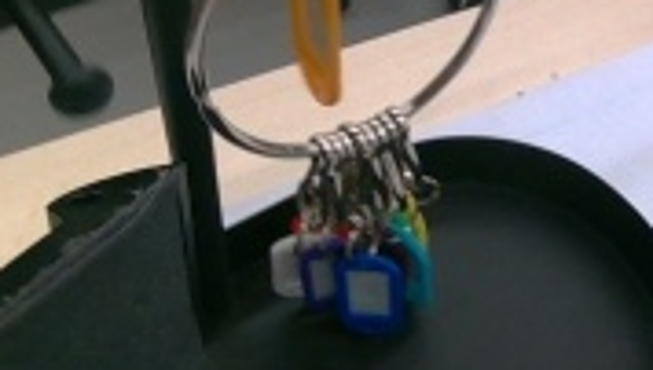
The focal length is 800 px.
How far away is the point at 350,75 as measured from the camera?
0.412 m

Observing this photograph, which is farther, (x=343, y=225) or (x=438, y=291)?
(x=438, y=291)

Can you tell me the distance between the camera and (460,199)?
13.42 inches

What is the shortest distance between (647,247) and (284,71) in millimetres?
205

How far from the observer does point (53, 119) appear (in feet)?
4.149

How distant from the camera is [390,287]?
27.8 centimetres

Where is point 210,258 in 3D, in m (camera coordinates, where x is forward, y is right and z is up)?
(0.286, -0.037, -0.025)

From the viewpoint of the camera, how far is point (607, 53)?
425 mm

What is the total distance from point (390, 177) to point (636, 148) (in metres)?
0.168

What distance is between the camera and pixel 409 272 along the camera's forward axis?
27.9 cm

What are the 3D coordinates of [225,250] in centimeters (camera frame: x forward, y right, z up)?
(28.9, -3.3, -2.2)

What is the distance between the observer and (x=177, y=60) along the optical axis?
0.655 ft

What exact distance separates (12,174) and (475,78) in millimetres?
216

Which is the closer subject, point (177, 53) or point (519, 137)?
point (177, 53)

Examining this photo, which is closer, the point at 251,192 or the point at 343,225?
the point at 343,225

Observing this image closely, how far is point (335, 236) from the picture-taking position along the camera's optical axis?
267mm

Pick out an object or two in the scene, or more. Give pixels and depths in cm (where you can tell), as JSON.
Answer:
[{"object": "tray", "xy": [581, 316], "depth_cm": 30.6}, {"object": "orange tag", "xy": [313, 23]}]

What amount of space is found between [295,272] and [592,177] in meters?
0.124
